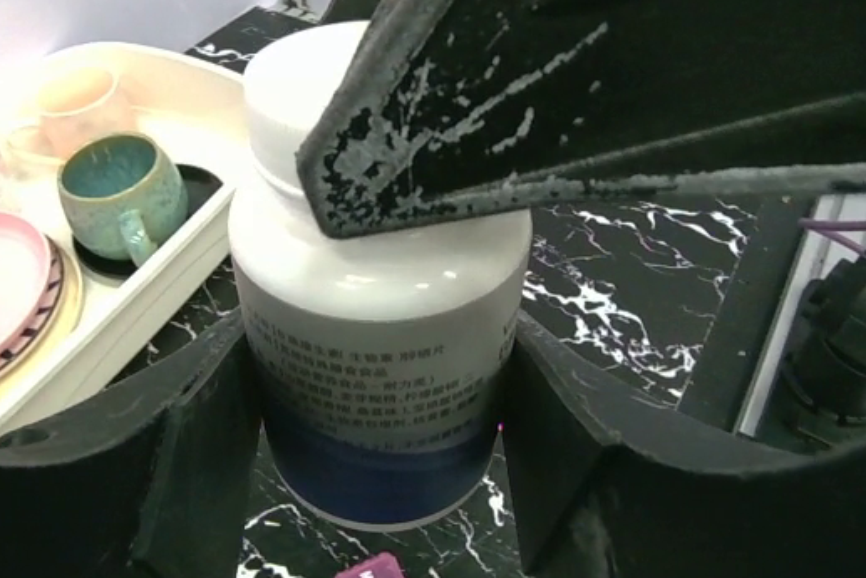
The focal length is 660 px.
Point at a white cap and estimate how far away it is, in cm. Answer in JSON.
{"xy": [295, 76], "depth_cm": 9.1}
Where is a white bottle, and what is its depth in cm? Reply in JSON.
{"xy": [381, 335], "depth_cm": 9.6}
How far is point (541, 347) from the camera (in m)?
0.11
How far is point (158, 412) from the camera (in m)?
0.08
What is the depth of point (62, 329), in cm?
55.2
